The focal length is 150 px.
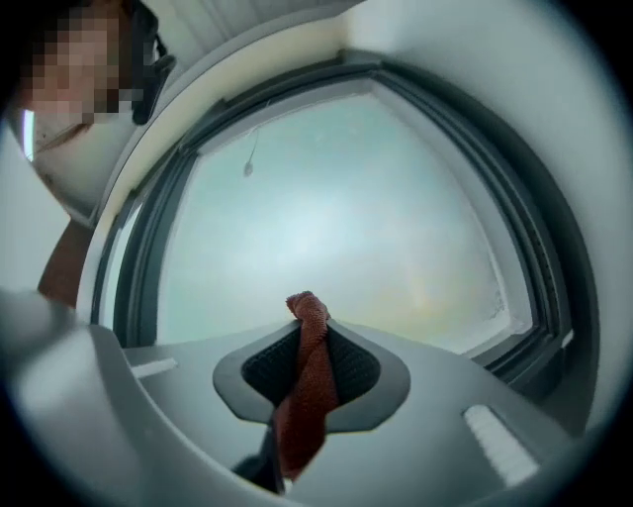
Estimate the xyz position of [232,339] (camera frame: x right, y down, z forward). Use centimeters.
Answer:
(-14.1, 15.3, 21.0)

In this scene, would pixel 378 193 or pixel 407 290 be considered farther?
pixel 378 193

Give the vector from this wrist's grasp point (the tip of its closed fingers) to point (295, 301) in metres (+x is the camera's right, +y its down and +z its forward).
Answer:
(-0.009, -0.013, 0.002)

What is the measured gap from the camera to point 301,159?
0.316 meters

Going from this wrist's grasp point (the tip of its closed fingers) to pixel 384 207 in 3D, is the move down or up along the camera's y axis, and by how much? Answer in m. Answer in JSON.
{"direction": "up", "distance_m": 0.119}

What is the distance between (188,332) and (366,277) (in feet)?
1.238

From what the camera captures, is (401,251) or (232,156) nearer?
(401,251)

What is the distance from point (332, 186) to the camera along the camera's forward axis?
264 mm

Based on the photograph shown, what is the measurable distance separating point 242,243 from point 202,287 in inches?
5.40

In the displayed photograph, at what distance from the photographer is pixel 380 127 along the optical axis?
295 mm

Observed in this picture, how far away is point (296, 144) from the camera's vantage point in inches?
13.67

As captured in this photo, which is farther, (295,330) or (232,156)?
(232,156)

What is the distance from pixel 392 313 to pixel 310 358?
5.19 inches

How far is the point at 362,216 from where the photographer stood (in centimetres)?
22.9

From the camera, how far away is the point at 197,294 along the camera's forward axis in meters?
0.267

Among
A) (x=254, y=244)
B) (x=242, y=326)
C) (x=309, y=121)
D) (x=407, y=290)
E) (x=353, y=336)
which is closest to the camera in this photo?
(x=353, y=336)

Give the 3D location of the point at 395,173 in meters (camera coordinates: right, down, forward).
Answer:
(0.144, -0.138, 0.241)

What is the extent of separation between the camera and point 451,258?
0.564 feet

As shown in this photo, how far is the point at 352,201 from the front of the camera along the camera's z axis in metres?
0.243

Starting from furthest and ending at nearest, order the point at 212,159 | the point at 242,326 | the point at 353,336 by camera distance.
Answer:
the point at 212,159, the point at 242,326, the point at 353,336

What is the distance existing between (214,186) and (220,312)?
0.377 m

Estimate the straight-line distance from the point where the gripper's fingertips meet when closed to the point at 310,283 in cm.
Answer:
10.7

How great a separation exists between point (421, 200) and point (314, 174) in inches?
8.15

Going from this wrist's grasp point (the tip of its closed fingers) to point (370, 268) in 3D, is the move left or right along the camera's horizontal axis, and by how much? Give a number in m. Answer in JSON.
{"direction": "right", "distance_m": 0.081}

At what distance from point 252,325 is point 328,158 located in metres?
0.349

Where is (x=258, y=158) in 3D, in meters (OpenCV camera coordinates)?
(-0.164, -0.253, 0.372)

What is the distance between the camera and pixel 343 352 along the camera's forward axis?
0.258 feet
